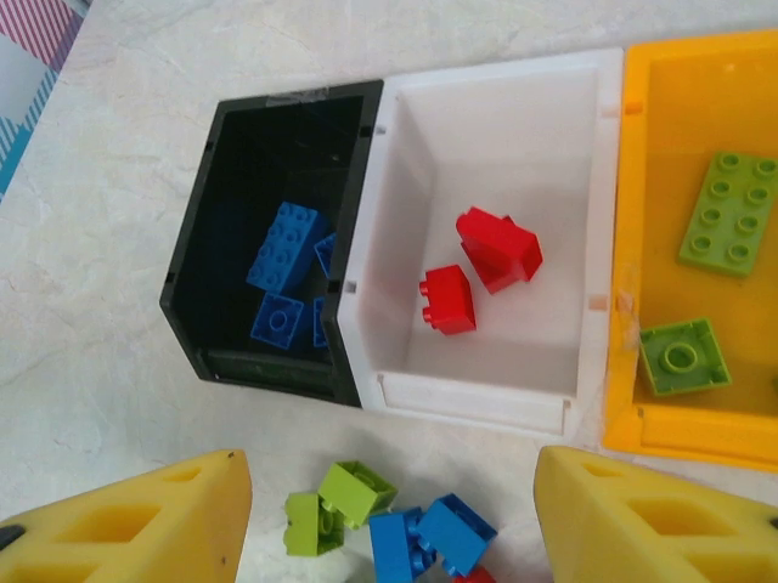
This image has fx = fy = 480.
<question>Work out the camera-relative left/right, up/down and forward/back move that takes the orange bin at pixel (x=681, y=430) to the spot where the white bin at pixel (x=486, y=132) is. (in centimeters)</question>
<answer>Left by 6.3cm / up by 15.2cm / forward by 8.4cm.</answer>
<question>In this image, should the gripper shift left or right to narrow the gap between itself and the black bin at pixel (x=275, y=371)?</question>
<answer>Left.</answer>
<question>Does the white bin at pixel (x=486, y=132) need to move down or up in the image so that it reaches the black bin at pixel (x=275, y=371)?</question>
<answer>Down.</answer>
<question>Would the gripper's fingertips pass the black bin at pixel (x=275, y=371) on a forward move of 9.3cm?</question>
<answer>No.</answer>
